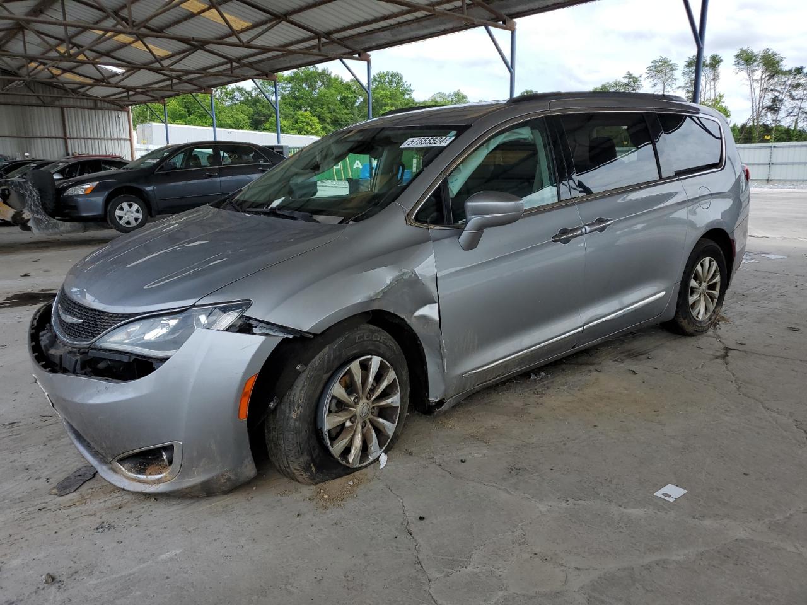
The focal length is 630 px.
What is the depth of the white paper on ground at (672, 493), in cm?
275.9
